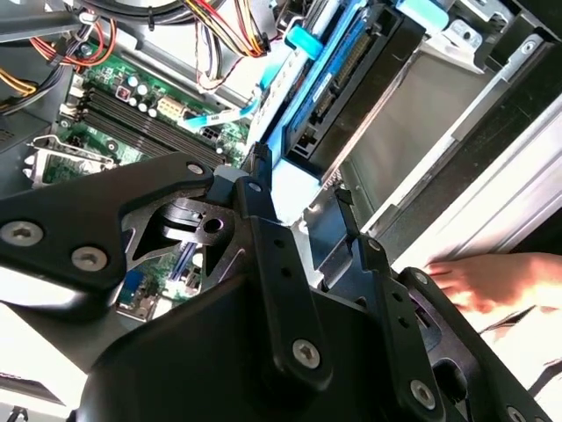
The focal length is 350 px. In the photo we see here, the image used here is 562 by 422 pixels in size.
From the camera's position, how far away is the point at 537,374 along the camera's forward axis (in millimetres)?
514

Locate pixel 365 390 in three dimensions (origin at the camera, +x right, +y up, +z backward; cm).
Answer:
(1.8, -3.7, -7.0)

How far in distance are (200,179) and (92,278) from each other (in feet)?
0.153

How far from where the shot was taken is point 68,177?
0.344m

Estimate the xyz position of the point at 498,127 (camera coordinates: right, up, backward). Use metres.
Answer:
(0.101, 0.038, -0.159)

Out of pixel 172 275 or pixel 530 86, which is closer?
pixel 530 86

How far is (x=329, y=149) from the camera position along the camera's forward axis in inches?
5.69

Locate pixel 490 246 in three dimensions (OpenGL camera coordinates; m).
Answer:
(0.252, -0.045, -0.411)

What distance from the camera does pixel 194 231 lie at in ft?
0.348

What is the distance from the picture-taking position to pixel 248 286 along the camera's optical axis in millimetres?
81

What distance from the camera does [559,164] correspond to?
0.354 metres

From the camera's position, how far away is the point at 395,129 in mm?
256

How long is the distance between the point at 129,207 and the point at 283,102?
4.67 inches

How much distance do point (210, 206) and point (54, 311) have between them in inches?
1.99

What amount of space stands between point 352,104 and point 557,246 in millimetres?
424

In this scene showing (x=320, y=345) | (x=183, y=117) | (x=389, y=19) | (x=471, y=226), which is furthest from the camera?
(x=471, y=226)

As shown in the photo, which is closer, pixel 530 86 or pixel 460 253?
pixel 530 86

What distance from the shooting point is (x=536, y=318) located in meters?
0.474

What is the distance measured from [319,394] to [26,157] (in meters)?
0.351

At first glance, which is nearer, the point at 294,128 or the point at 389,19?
the point at 389,19

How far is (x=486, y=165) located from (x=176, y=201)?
0.150 meters

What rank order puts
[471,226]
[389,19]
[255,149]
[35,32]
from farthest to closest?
[471,226], [35,32], [255,149], [389,19]

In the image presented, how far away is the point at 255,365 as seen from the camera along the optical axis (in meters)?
0.065
